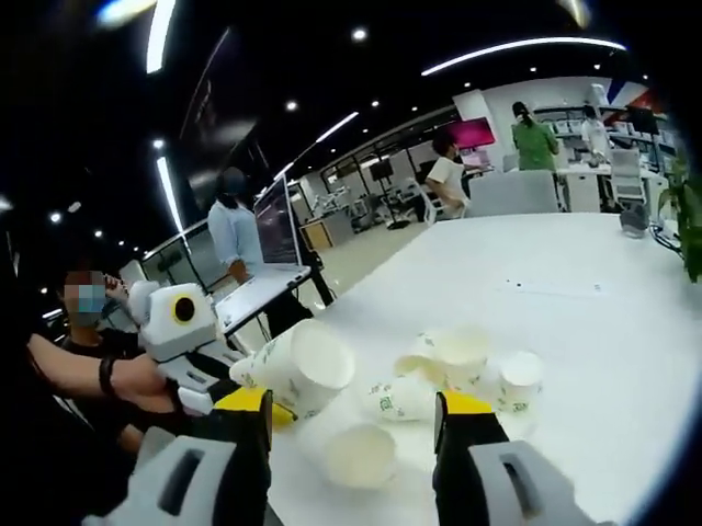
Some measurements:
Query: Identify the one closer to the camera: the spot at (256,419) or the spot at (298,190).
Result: Looks like the spot at (256,419).
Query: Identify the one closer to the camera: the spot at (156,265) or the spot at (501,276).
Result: Looks like the spot at (501,276).
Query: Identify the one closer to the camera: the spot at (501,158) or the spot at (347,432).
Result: Looks like the spot at (347,432).
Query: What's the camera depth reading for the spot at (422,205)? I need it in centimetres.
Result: About 391cm.
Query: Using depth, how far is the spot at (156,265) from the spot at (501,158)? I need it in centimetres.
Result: Close to 768cm.
